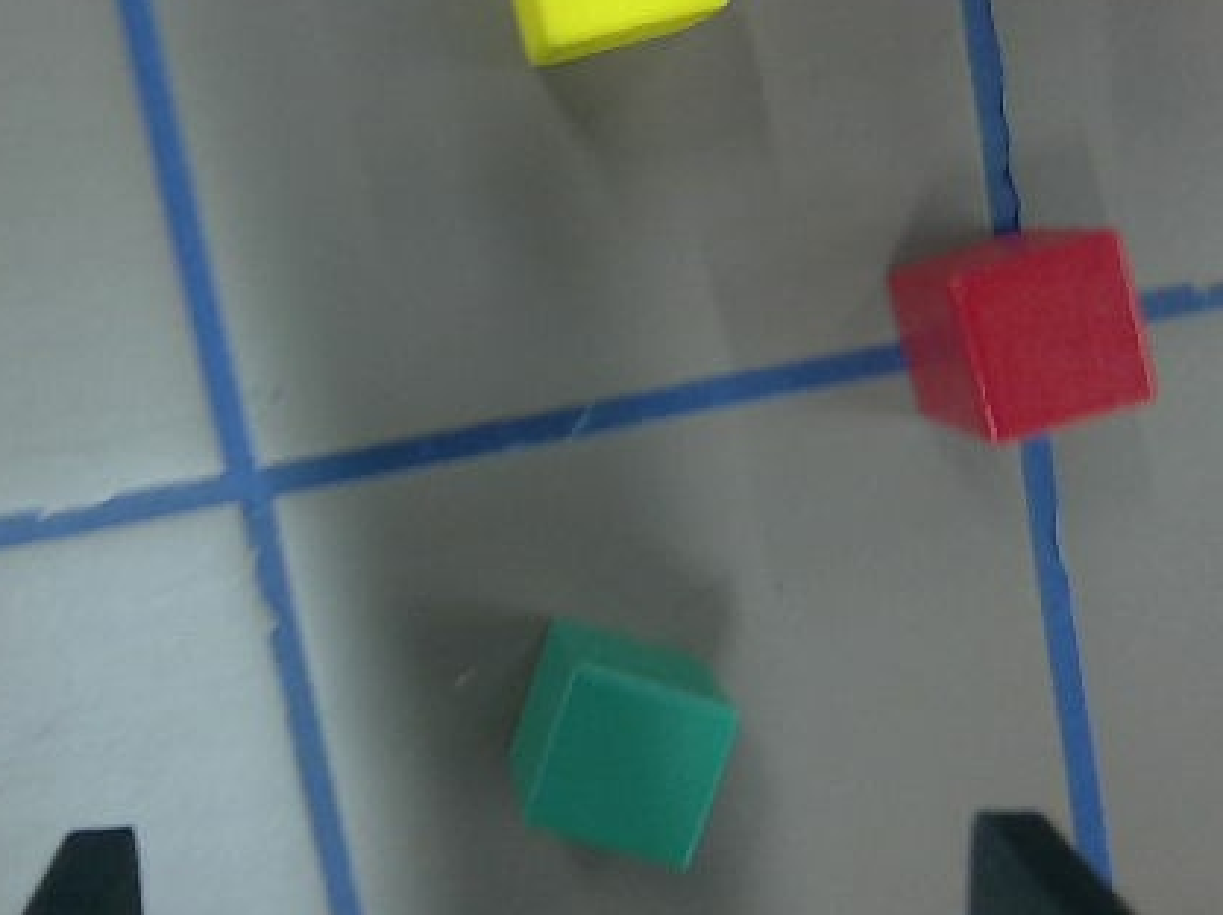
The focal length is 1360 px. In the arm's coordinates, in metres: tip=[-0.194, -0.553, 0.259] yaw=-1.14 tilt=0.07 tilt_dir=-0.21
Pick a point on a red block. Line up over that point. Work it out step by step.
Red block: pixel (1022, 326)
Spot straight below the gripper: (450, 505)
Error right in the picture ≈ 0.153 m
Error up in the picture ≈ 0.053 m
Picture right, in the arm's axes = (cos(yaw), sin(yaw)) = (cos(-1.14), sin(-1.14)) = (0.418, -0.909)
Picture up, in the arm's axes = (-sin(yaw), cos(yaw)) = (0.909, 0.418)
Move = error right * picture right + error up * picture up = 0.153 * (0.418, -0.909) + 0.053 * (0.909, 0.418) = (0.112, -0.117) m
Goal = tip + move = (-0.194, -0.553) + (0.112, -0.117) = (-0.082, -0.670) m
Length of the move = sqrt(0.112^2 + (-0.117)^2) = 0.162 m
Already lined up (within 0.02 m)? 0.162 >= 0.02, so no
